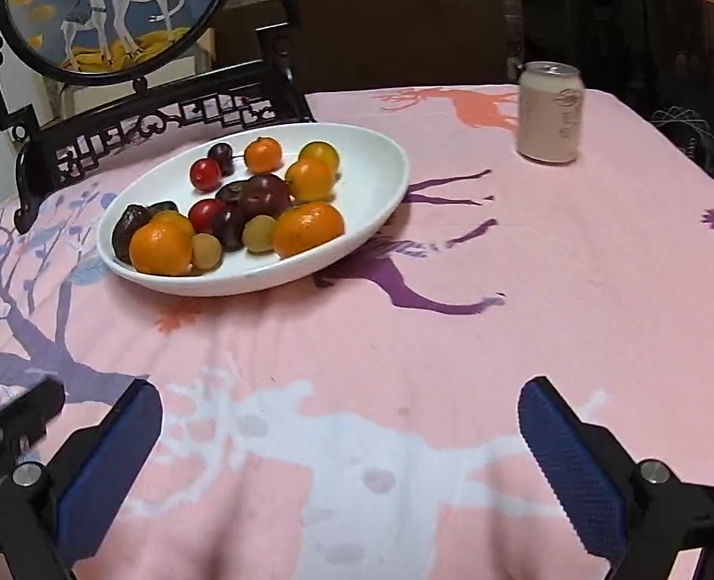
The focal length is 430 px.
[INFO] pixel column 259, row 185 vs pixel column 90, row 542 farther: pixel column 259, row 185
[INFO] pixel column 537, row 180 distance from viewpoint: 34 centimeters
[INFO] pixel column 281, row 553 camera distance: 15 centimeters
[INFO] z offset pixel column 695, row 176 from pixel column 166, row 334: 7 centimeters
[INFO] pixel column 652, row 238 depth: 26 centimeters
[INFO] true distance pixel column 90, row 542 to pixel column 281, row 553: 10 centimeters
[INFO] real distance pixel column 652, row 238 to pixel column 166, row 334: 35 centimeters
